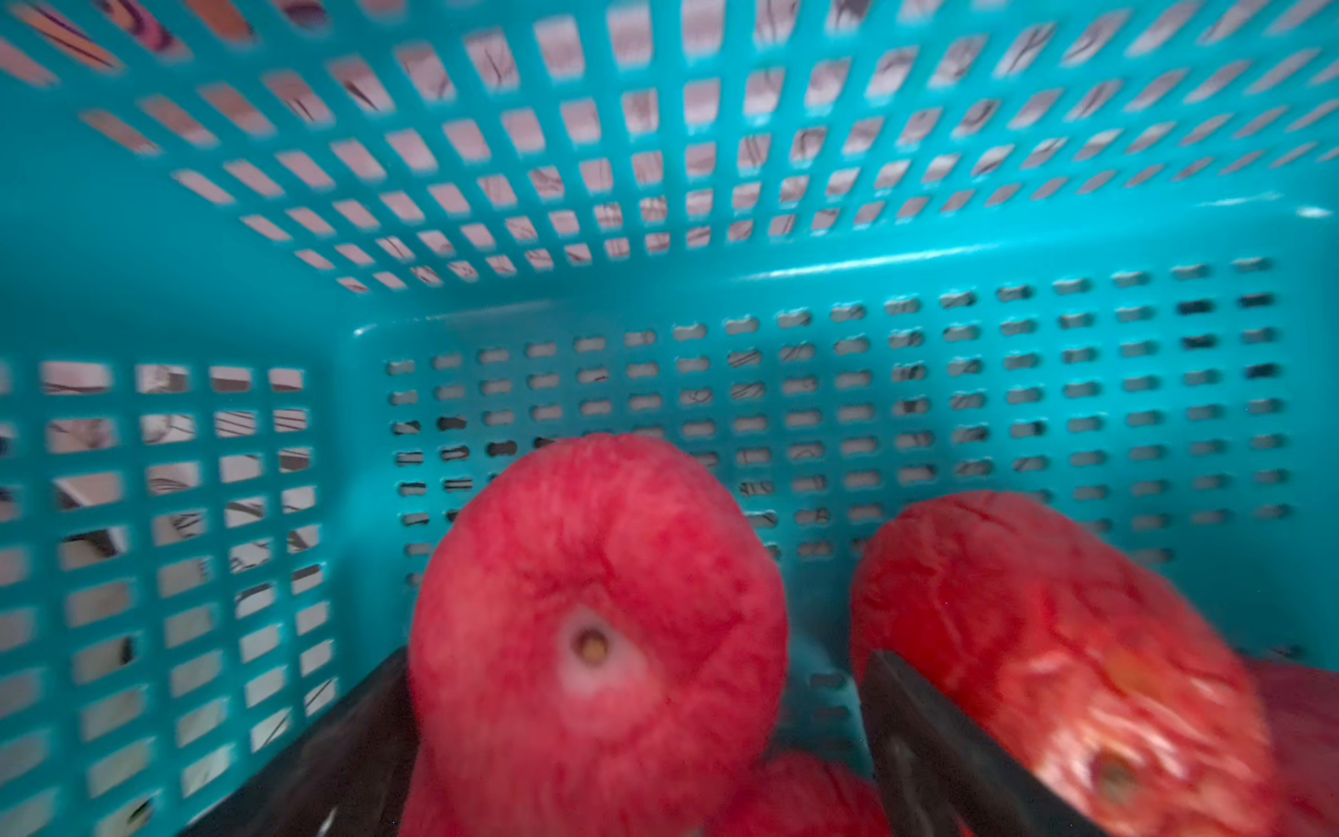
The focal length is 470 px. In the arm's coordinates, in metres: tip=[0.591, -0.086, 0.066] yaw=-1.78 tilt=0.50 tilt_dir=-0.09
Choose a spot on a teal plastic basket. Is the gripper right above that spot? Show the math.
Teal plastic basket: pixel (904, 251)
Going straight down, the gripper lands at: (647, 675)
Offset right in the picture ≈ 0.069 m
Offset up in the picture ≈ 0.092 m
Picture right, in the arm's axes = (cos(yaw), sin(yaw)) = (cos(-1.78), sin(-1.78)) = (-0.208, -0.978)
Picture up, in the arm's axes = (-sin(yaw), cos(yaw)) = (0.978, -0.208)
Move = offset right × picture right + offset up × picture up = 0.069 × (-0.208, -0.978) + 0.092 × (0.978, -0.208) = (0.076, -0.087) m
New position = tip + move = (0.591, -0.086) + (0.076, -0.087) = (0.667, -0.173) m
Length of the move = √(0.076² + (-0.087)²) = 0.116 m
Lined up (within 0.02 m)? 0.116 ≥ 0.02, so no
